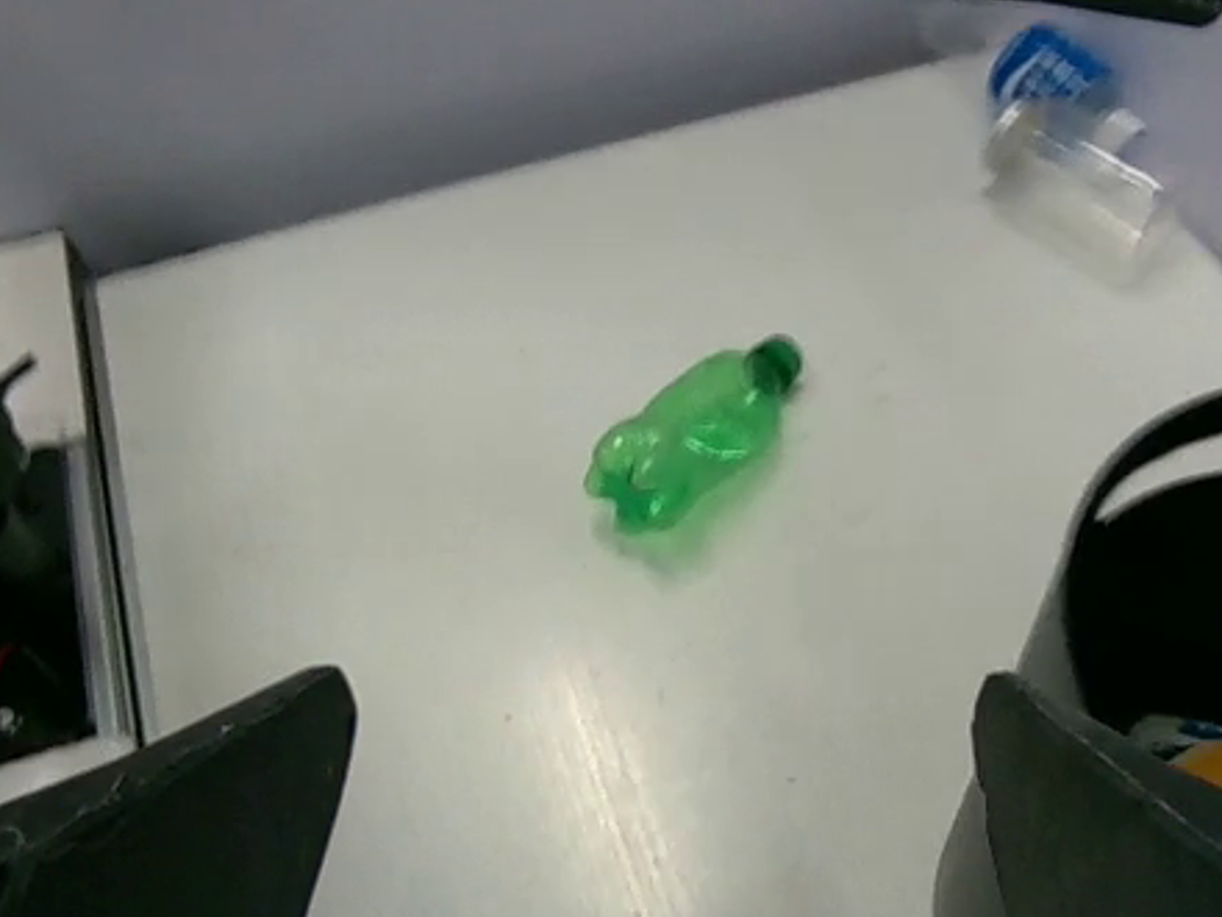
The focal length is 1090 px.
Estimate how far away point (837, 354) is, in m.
0.675
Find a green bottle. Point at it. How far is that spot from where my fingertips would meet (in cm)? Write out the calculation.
Where the fingertips would meet: at (656, 696), depth ≈ 14.9 cm
Green bottle: at (709, 423), depth ≈ 59.5 cm
Forward = object depth − fingertip depth = 59.5 − 14.9 = 44.6 cm
Right of the fingertips ≈ 1.1 cm
Down from the fingertips ≈ -9.1 cm
Distance = √(forward² + right² + down²) = √(44.6² + 1.1² + (-9.1)²) = 45.5 cm
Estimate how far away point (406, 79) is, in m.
0.747
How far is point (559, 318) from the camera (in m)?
0.696
